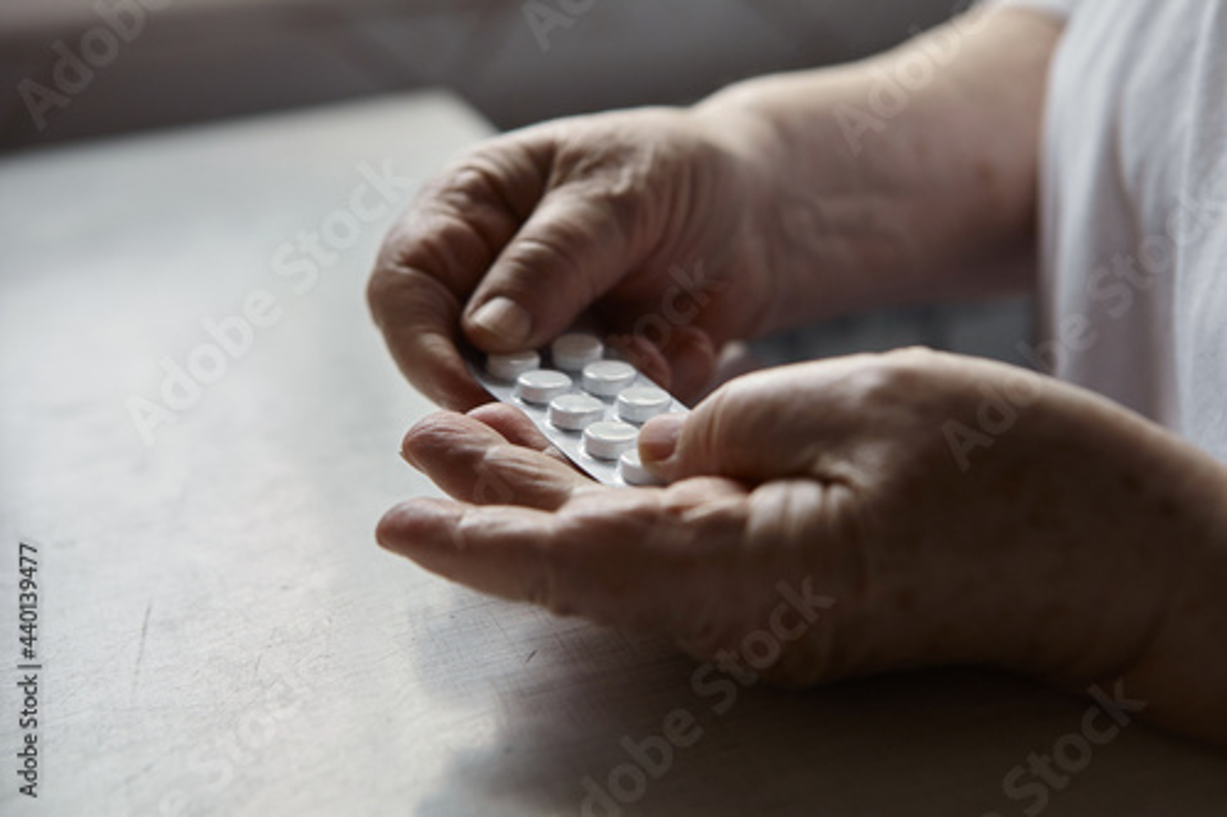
[INFO] pixel (298, 403) to the blister pack of pills at pixel (582, 403) straight line: 4.1 in.
[INFO] the blister pack of pills camera range: 17.3 in.
[INFO] range pixel (1147, 268) to pixel (487, 197): 7.0 in.
[INFO] pixel (487, 197) range from camera: 19.9 in.
[INFO] pixel (298, 403) camera depth: 20.0 in.
[INFO] pixel (1147, 268) range from camera: 20.2 in.
[INFO] distance from camera to pixel (744, 612): 14.7 in.
